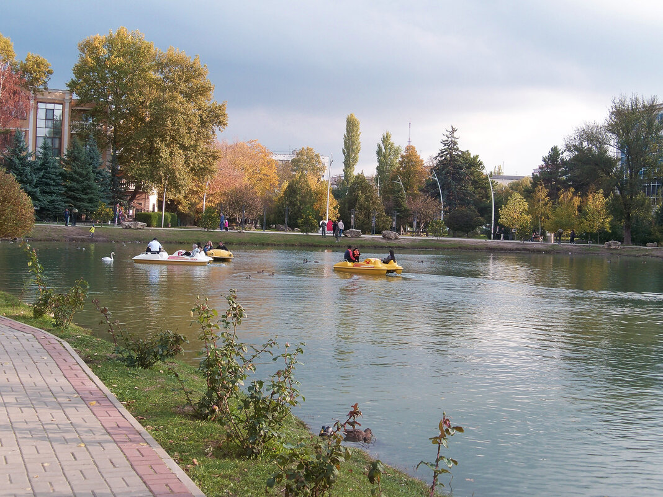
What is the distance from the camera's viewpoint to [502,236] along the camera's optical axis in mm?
77312

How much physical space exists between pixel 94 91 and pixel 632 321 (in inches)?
2357

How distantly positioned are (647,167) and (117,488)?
259 feet

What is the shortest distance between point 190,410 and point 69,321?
5870 mm

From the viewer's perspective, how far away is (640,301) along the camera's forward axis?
81.7ft

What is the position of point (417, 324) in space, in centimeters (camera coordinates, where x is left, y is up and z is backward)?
(-254, -226, -1747)

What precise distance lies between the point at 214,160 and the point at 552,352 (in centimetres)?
5483

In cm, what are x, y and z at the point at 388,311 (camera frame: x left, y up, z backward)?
(-193, -211, -1986)

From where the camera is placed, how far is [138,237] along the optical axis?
2037 inches

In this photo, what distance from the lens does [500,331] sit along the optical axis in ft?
56.3

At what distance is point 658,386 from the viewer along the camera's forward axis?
37.8 ft

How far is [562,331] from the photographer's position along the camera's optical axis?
57.0ft

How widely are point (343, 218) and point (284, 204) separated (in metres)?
8.01

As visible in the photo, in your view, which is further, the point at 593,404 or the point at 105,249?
the point at 105,249

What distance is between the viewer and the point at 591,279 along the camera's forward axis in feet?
113

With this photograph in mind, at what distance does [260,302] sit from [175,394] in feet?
38.8

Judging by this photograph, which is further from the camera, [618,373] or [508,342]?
[508,342]

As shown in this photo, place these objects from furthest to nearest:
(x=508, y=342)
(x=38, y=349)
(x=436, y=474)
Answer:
(x=508, y=342) > (x=38, y=349) > (x=436, y=474)

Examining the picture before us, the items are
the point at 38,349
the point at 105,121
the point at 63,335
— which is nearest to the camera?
the point at 38,349

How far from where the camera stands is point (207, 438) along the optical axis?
6.51 metres

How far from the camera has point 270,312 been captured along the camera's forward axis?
18.1 meters

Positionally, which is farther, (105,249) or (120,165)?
(120,165)

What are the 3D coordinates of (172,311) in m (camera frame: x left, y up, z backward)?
(4.53, -1.79, -16.89)
